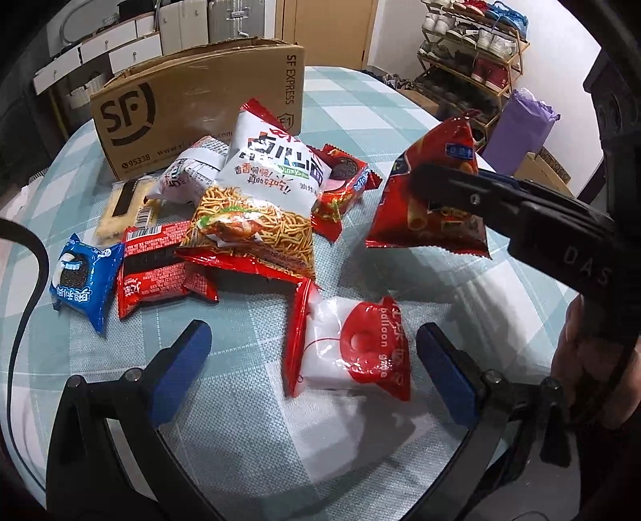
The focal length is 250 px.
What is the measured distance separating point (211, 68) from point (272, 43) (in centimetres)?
13.2

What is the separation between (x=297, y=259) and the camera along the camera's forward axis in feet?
0.477

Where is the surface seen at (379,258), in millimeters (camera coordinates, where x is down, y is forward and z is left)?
(5, 195, -52)

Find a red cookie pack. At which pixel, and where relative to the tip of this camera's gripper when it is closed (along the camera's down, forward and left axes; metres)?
(156, 269), offset (-0.023, 0.015, 0.108)

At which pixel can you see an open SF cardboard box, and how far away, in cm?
(192, 100), 18.2 cm

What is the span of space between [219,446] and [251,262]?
4.56 inches

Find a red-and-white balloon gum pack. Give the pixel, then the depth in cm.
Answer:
(353,349), 12.6 cm

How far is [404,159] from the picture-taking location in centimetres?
15.2

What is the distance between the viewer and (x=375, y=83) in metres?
0.487

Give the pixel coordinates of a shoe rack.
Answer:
(473, 60)

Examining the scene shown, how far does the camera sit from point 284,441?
0.366ft

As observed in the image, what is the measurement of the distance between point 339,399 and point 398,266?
0.371 feet

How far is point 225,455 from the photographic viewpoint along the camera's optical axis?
10.1 centimetres

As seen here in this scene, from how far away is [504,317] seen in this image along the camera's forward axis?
0.569 ft

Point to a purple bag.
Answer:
(517,124)

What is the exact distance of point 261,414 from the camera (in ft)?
0.395

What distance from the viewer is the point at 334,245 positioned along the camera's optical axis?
19.8cm

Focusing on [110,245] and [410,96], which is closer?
[110,245]

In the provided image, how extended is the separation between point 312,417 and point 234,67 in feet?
0.933

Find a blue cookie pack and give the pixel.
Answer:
(82,281)

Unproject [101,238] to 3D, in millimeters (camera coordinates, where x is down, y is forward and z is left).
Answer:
(-13, 162, 193)

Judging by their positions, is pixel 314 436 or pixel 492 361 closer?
pixel 314 436

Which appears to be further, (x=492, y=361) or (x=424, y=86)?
(x=424, y=86)
